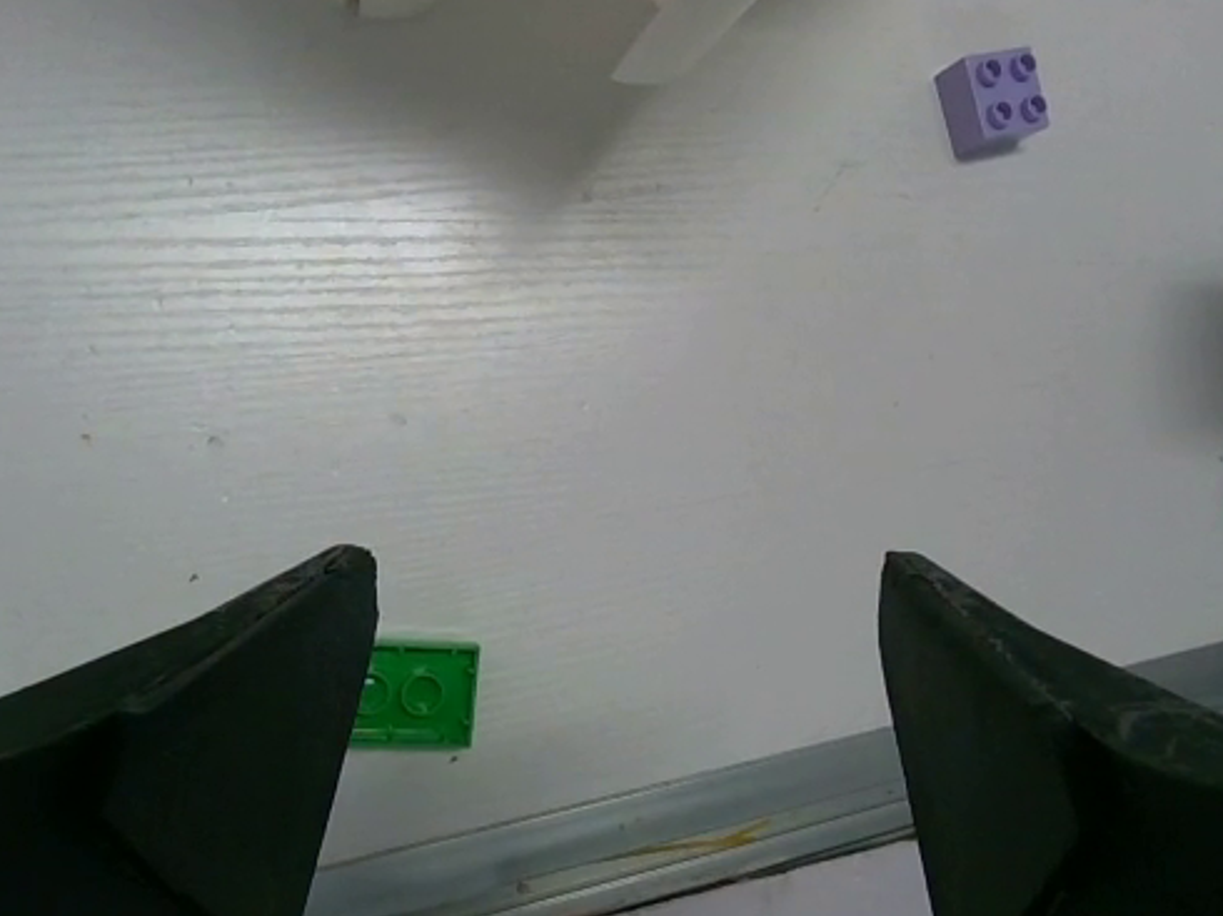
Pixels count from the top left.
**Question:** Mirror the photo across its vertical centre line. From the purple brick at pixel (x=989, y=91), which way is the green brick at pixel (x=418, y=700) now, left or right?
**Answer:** right

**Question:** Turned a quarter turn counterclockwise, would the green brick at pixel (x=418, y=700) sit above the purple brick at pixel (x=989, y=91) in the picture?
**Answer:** no

